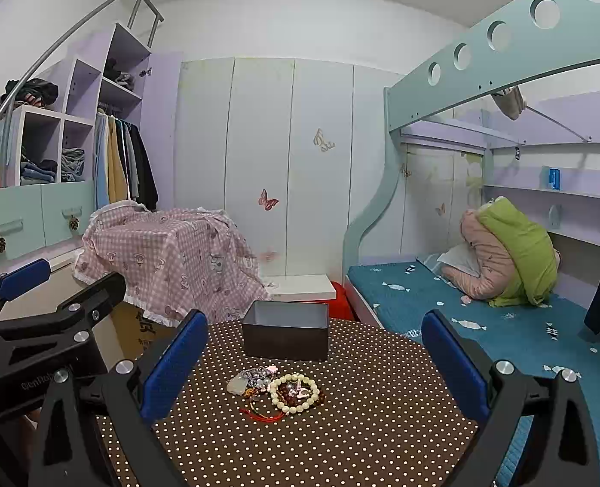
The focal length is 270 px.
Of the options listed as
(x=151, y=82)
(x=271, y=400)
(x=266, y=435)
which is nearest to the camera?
(x=266, y=435)

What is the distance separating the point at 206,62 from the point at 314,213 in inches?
50.58

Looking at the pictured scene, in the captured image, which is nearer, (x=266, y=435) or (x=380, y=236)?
(x=266, y=435)

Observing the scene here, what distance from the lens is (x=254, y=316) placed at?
44.2 cm

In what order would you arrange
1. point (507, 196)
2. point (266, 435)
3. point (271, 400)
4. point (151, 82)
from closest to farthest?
1. point (266, 435)
2. point (271, 400)
3. point (151, 82)
4. point (507, 196)

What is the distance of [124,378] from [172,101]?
5.919ft

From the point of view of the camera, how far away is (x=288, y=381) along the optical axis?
1.151 feet

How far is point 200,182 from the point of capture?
1.57 meters

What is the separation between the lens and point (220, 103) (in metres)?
1.48

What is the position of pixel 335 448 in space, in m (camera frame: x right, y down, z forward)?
(0.037, 0.240, 0.239)

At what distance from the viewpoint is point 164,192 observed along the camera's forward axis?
1493mm

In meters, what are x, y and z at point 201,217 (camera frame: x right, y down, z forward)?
(-0.490, -0.126, 1.252)

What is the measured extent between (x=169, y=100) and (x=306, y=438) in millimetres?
1819

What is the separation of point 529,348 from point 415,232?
1.19 m

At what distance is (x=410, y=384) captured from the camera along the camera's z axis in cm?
34.1

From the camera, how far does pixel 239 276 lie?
4.626 ft

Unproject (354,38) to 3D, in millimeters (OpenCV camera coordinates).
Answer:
(367, -1458, 1439)

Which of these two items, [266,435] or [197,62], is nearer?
[266,435]

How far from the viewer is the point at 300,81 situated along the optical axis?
1.49 metres

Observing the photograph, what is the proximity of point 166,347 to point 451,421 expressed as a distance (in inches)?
13.98

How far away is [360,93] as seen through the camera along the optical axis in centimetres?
153.2

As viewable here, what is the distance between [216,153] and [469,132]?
1827 mm

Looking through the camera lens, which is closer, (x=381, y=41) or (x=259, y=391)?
(x=259, y=391)
